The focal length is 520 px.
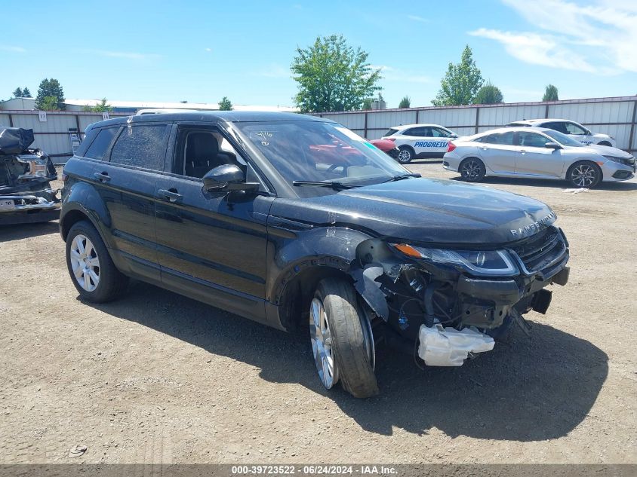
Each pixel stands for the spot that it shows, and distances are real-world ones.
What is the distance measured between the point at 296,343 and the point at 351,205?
1417 millimetres

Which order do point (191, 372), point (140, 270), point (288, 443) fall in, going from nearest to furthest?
point (288, 443), point (191, 372), point (140, 270)

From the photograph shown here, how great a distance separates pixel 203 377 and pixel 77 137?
78.8 ft

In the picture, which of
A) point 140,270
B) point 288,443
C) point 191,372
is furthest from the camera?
point 140,270

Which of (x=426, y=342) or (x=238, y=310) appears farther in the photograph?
(x=238, y=310)

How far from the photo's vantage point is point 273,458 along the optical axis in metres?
2.81

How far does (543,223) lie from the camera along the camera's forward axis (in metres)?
3.53

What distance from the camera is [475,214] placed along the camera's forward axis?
3.21 meters

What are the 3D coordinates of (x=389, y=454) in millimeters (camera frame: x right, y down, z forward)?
(387, 1170, 2817)

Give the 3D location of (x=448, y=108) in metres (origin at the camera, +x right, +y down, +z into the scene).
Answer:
(6.58, -6.56, 26.25)

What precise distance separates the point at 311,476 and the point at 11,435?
71.2 inches

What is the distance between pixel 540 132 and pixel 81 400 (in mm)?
13375

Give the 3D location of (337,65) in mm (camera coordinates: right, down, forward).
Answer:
(1525, -13752, 41157)

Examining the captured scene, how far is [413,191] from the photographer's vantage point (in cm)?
373

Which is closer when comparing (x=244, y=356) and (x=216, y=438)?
(x=216, y=438)

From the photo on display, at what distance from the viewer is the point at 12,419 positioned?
3219 mm

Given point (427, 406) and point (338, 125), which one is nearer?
point (427, 406)

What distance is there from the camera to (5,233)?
8832 millimetres

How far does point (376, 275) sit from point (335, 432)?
0.95 meters

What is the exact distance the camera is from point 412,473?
2661 mm

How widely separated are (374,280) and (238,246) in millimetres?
1183

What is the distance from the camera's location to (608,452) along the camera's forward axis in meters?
2.78

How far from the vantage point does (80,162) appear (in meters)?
5.26
